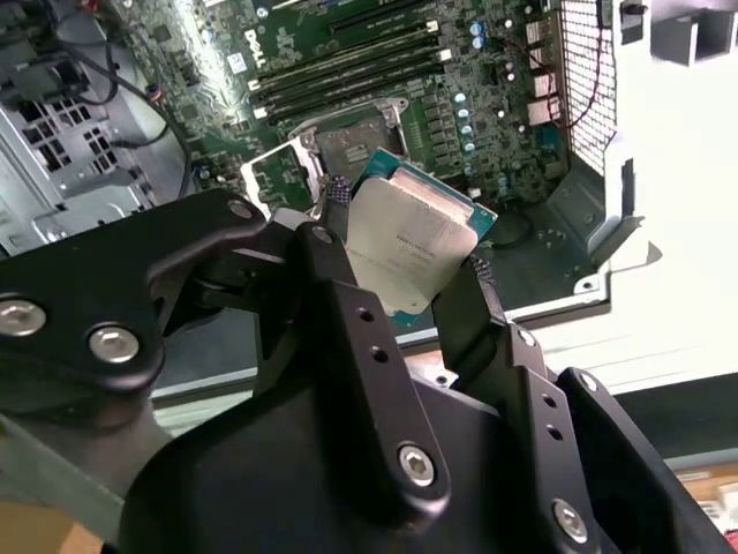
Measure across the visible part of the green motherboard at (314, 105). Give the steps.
Actual span ≈ 30.3 cm
Edges: (165, 105), (550, 105)
Apparent span = 550 - 165 = 385 px
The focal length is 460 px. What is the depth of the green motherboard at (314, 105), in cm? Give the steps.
Distance from the camera = focal length * actual span / apparent span = 460 * 30.3 / 385 = 36.2 cm
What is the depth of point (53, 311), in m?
0.062
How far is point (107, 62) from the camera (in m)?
0.345
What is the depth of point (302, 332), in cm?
9.2
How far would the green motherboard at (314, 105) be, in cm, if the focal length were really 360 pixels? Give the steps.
Distance from the camera = focal length * actual span / apparent span = 360 * 30.3 / 385 = 28.3 cm
